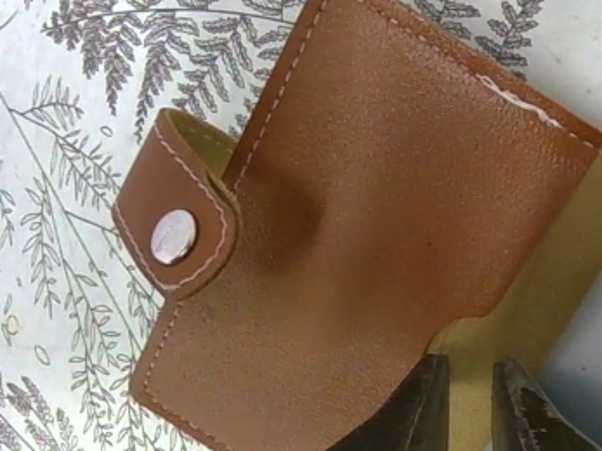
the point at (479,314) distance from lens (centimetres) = 13.9
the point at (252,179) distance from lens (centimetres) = 15.3
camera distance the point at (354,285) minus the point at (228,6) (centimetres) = -4.9
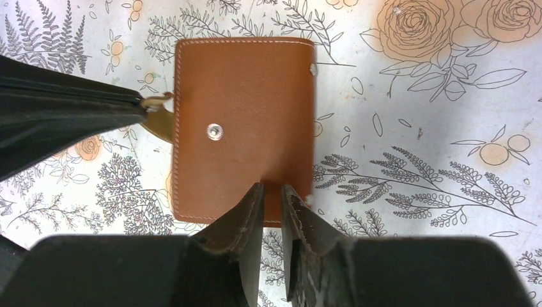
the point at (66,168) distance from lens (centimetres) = 23.8
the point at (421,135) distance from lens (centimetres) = 14.3
